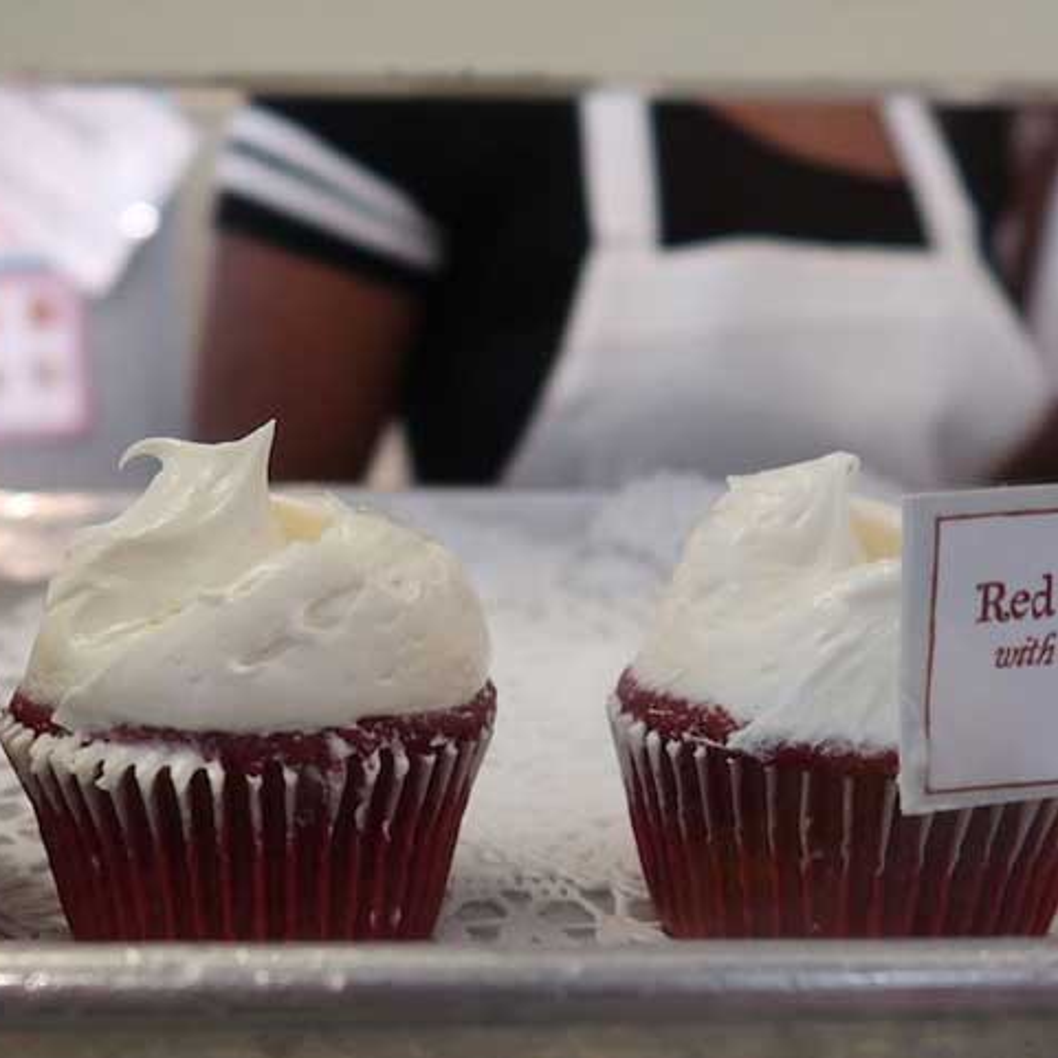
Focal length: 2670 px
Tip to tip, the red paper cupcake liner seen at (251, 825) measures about 7 centimeters.
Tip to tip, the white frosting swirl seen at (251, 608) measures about 7 centimeters.
